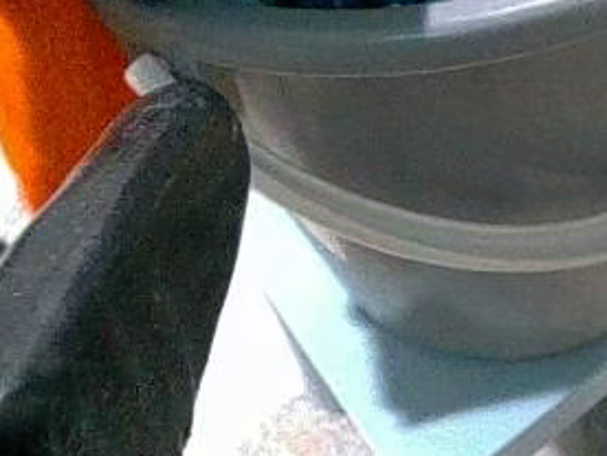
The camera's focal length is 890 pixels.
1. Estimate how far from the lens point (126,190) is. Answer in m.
Approximately 0.080 m.
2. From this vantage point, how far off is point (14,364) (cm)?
Maybe 6.5 cm.
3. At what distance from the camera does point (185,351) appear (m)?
It's about 0.086 m away.
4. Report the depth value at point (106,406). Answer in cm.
The camera is 7.1 cm from point (106,406).
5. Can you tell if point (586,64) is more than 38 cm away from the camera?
no
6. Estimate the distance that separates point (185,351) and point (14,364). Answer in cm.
About 2.3 cm apart.
